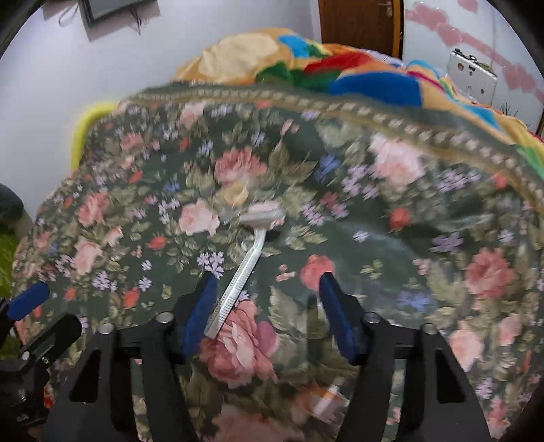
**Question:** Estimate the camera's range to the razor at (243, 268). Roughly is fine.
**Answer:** Approximately 15 centimeters.

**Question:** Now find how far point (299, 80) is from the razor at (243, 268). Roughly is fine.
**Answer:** Looks like 32 centimeters.

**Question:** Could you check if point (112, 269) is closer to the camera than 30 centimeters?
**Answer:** yes

